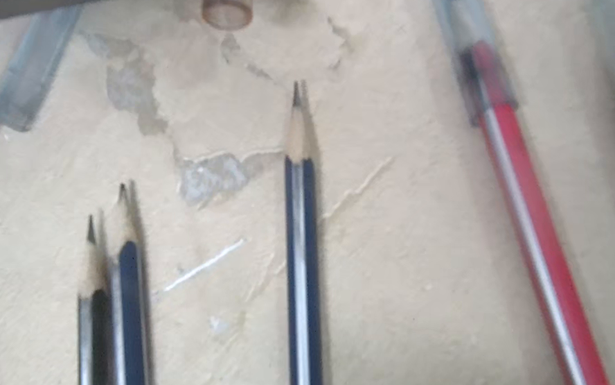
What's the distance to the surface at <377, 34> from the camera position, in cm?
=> It's roughly 11.6 cm from the lens.
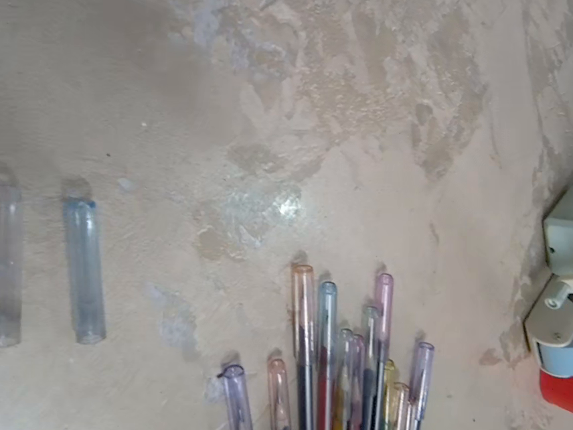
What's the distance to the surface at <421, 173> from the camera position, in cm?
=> It's roughly 27.2 cm from the lens.
